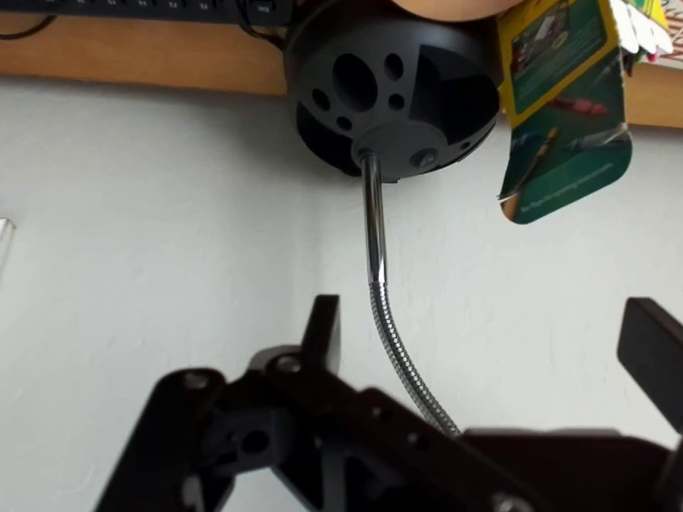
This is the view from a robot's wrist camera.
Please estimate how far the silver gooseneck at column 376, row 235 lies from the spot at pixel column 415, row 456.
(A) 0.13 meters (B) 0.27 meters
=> (B) 0.27 meters
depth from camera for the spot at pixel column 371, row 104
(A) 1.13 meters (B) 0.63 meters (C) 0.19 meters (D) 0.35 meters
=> (D) 0.35 meters
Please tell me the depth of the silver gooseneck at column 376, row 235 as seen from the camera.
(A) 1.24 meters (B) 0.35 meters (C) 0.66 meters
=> (B) 0.35 meters
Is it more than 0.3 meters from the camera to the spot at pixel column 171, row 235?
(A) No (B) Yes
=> (B) Yes
